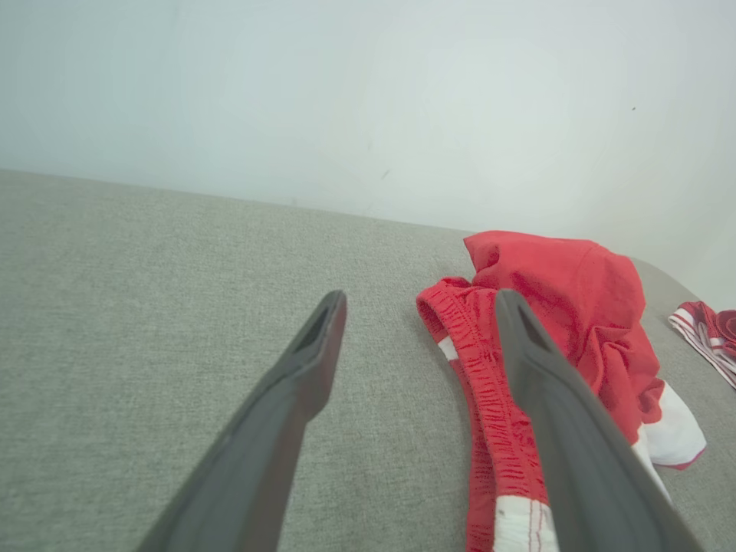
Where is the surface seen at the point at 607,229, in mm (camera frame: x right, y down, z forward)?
(482, -95, 688)

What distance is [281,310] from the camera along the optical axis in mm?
246

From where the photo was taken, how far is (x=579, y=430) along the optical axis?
61mm

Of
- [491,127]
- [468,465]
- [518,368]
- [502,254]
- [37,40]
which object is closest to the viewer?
[518,368]

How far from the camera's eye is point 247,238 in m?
0.309

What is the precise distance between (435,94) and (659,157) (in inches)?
17.99

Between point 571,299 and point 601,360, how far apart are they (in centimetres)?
3.8

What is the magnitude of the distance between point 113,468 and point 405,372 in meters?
0.146

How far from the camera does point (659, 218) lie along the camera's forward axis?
2.274ft

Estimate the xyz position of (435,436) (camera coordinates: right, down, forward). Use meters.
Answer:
(0.037, 0.089, 0.196)

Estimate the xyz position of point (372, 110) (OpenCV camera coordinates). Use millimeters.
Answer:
(9, -220, 502)

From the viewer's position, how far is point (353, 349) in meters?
0.232

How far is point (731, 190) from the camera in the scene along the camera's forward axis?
68.2cm

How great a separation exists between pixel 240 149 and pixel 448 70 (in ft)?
0.952

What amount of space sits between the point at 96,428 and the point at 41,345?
5.8 cm

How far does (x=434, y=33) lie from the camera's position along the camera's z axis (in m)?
0.462

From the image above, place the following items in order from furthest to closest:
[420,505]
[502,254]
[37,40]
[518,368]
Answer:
[37,40]
[502,254]
[420,505]
[518,368]

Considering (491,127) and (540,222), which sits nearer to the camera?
(491,127)

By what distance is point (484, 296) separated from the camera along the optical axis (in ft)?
0.755

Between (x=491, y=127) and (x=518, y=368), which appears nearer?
(x=518, y=368)

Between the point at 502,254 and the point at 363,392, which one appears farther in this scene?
the point at 502,254

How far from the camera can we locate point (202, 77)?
17.83 inches

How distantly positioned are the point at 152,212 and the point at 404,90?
13.49 inches
